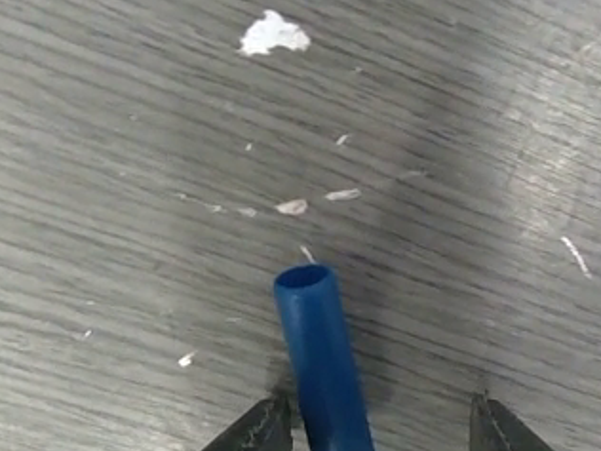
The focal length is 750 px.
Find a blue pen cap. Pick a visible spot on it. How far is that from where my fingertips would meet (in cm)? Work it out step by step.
Where the fingertips would meet: at (374, 410), depth ≈ 14.9 cm
Blue pen cap: at (324, 373), depth ≈ 13.5 cm
Forward = object depth − fingertip depth = 13.5 − 14.9 = -1.4 cm
Right of the fingertips ≈ -0.9 cm
Down from the fingertips ≈ -0.8 cm
Total distance = √(forward² + right² + down²) = √((-1.4)² + (-0.9)² + (-0.8)²) = 1.8 cm
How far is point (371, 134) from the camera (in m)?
0.12
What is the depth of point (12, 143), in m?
0.12
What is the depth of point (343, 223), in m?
0.13
